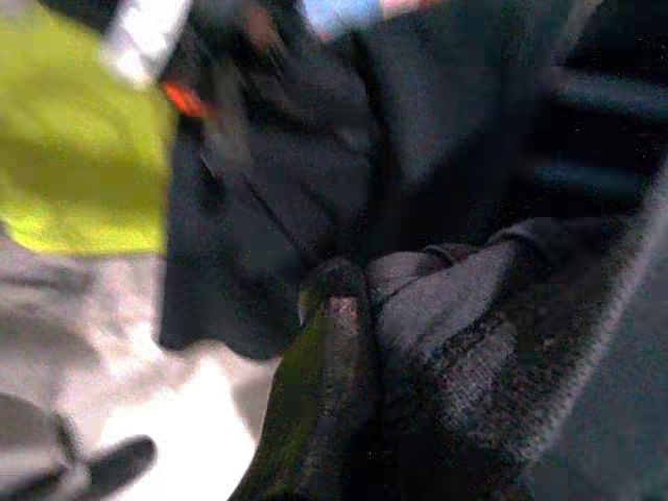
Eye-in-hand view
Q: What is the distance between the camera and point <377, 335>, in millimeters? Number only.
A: 73
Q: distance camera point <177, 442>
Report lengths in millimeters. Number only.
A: 670
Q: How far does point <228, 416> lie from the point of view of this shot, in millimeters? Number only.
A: 702
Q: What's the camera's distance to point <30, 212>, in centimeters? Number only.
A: 51.6
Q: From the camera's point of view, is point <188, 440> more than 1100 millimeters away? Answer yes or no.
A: No
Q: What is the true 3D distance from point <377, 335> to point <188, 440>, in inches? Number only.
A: 27.9
